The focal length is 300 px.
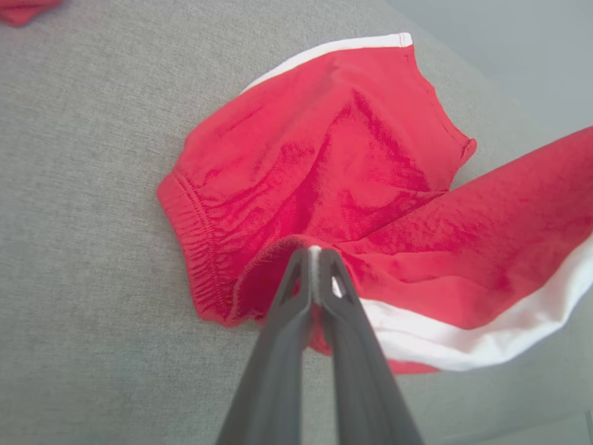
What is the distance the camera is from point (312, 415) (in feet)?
0.604

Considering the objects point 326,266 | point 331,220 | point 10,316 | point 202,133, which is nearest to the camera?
point 326,266

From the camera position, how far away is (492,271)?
0.497ft

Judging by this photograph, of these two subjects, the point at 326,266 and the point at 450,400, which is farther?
the point at 450,400

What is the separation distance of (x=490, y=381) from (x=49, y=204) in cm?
36.1

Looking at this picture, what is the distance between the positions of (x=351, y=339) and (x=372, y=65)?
0.844 feet

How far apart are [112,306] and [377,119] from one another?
203 millimetres

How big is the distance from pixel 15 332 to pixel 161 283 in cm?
6.2

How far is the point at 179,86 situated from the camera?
19.2 centimetres

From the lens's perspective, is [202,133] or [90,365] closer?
[90,365]

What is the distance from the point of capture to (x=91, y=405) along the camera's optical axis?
14.2 cm

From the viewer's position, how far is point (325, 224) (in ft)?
0.628

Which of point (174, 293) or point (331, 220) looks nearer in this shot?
point (174, 293)

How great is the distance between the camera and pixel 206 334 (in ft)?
0.554

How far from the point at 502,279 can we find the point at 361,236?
8.8cm

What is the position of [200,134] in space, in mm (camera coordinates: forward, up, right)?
(174, 48, -53)

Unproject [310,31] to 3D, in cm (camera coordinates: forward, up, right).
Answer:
(26.2, 16.2, 1.2)

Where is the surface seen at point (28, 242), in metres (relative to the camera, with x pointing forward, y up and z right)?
(0.143, -0.009, -0.122)

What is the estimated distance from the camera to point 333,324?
76mm

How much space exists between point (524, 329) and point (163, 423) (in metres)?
0.177

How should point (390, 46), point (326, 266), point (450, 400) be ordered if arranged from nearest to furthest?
1. point (326, 266)
2. point (450, 400)
3. point (390, 46)

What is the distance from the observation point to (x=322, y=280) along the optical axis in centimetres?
8.8

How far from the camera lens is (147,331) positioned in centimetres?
15.7
